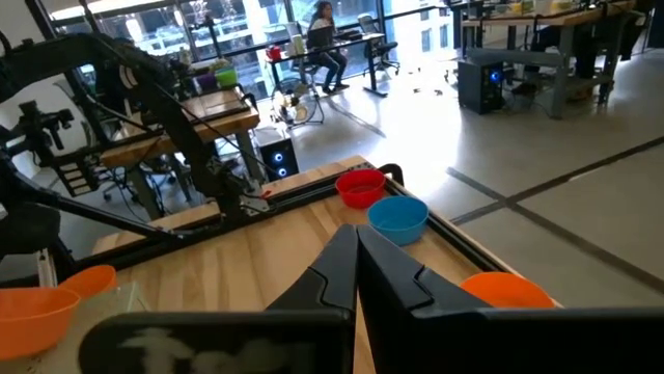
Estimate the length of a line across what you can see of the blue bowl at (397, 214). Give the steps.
Actual span ~ 11.9 cm
Edges: (372, 204), (423, 230)
Span in the image = sqrt((423 - 372)**2 + (230 - 204)**2) = 57 px
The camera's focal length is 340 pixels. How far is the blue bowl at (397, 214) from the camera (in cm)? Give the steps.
Distance = focal length * actual span / span in the image = 340 * 11.9 / 57 = 71.0 cm
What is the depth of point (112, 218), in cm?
70.0
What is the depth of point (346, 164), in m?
0.995
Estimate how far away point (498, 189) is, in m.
2.276
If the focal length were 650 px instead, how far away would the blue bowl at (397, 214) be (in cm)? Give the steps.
Distance = focal length * actual span / span in the image = 650 * 11.9 / 57 = 135.7 cm
